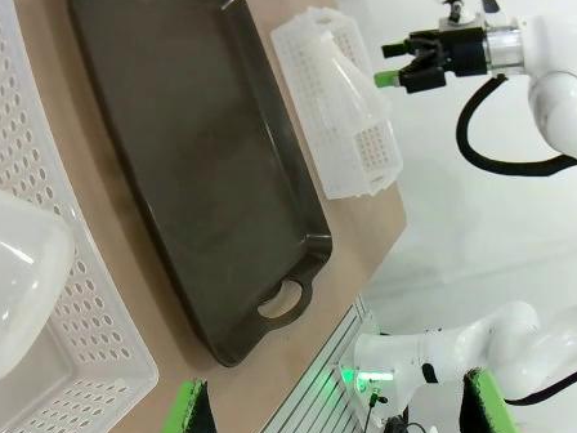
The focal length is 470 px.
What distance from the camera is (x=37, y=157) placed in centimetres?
24.7

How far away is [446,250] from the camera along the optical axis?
174.1 cm

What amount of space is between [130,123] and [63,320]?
0.19 meters

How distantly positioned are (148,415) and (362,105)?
575 mm

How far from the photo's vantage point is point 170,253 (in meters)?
0.38

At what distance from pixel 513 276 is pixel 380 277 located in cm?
54.8

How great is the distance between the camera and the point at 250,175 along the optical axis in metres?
0.54

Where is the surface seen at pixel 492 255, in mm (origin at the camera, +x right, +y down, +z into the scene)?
(779, 144, 1662)

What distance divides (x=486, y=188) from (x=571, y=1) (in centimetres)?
75.6

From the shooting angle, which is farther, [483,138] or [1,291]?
[483,138]

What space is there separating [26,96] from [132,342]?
16.0 cm

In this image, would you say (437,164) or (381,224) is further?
(437,164)

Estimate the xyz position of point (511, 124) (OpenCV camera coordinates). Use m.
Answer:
(0.778, -0.335, 1.490)

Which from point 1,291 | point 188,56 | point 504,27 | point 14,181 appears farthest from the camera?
point 504,27

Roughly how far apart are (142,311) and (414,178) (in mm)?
1498

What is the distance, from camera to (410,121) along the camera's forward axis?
65.08 inches

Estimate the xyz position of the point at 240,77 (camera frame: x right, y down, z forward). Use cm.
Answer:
(-6.2, -17.4, 56.6)

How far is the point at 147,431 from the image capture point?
33.2 centimetres

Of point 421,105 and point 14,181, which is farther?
point 421,105

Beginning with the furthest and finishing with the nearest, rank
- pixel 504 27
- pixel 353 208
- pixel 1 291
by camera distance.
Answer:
1. pixel 353 208
2. pixel 504 27
3. pixel 1 291

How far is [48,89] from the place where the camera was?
323mm

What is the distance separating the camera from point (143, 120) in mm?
408

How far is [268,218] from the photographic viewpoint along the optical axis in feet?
1.82
